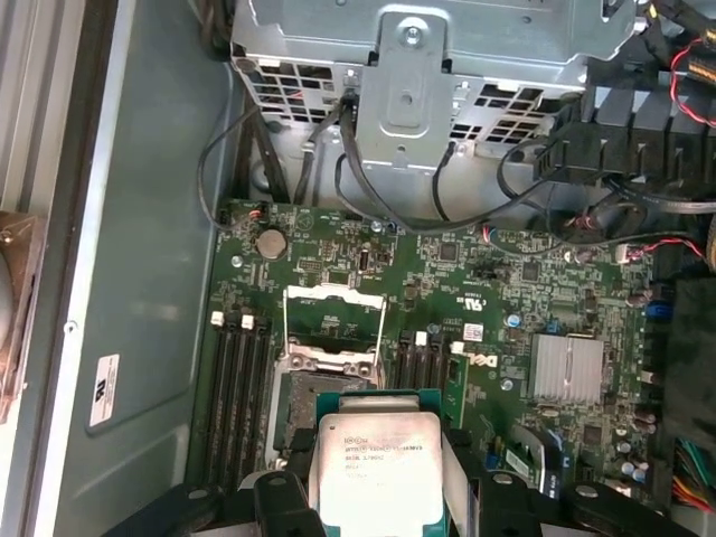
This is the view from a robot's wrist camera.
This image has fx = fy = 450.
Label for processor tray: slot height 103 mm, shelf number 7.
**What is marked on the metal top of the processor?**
It has several lines of small printed or engraved text.

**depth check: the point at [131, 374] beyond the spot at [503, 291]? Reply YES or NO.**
NO.

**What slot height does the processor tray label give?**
103 mm

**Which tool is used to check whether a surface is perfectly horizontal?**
A spirit level

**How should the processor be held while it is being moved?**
Hold it gently by its edges and avoid touching the contacts underneath.

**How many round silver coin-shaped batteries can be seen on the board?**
Just one

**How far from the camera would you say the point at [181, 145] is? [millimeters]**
249 mm.

